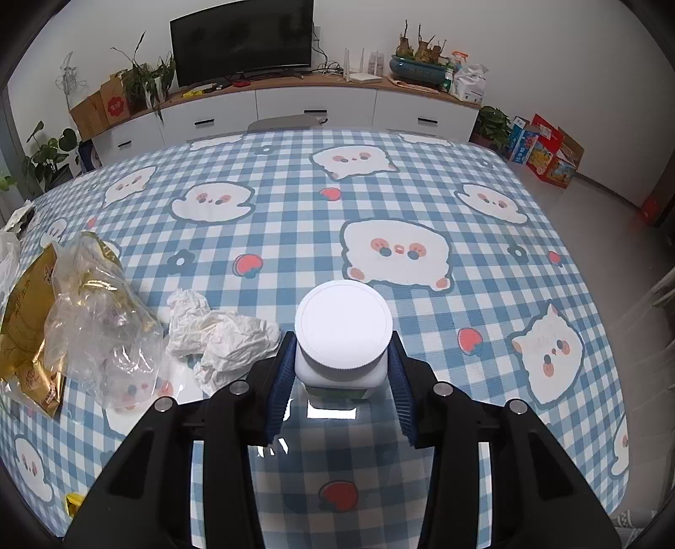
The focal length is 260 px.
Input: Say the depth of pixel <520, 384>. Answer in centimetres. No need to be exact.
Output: Around 16 cm
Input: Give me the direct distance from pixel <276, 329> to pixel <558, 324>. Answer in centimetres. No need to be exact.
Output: Around 26 cm
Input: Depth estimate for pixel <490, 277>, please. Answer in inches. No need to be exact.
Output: Around 9 in
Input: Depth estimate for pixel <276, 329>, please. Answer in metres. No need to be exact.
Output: Around 0.16 m
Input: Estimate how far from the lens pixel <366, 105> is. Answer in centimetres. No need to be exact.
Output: Around 106 cm
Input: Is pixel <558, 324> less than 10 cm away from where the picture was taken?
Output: No
